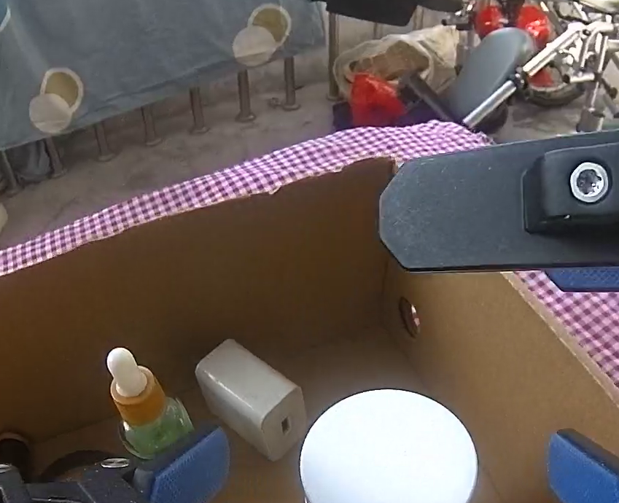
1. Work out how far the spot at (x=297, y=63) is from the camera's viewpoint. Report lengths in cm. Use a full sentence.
Measured from the camera, the spot at (x=297, y=63) is 154.8 centimetres away.
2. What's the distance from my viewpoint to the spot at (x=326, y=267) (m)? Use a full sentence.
Measured from the camera, the spot at (x=326, y=267) is 0.290 metres away.
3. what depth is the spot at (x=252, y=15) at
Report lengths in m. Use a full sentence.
The range from the camera to the spot at (x=252, y=15) is 1.355 metres.
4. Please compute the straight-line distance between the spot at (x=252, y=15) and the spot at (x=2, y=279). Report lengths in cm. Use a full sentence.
The 3D distance between the spot at (x=252, y=15) and the spot at (x=2, y=279) comes to 129.5 centimetres.
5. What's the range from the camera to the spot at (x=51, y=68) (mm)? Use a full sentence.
The camera is separated from the spot at (x=51, y=68) by 1203 millimetres.
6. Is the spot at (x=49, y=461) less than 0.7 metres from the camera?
yes
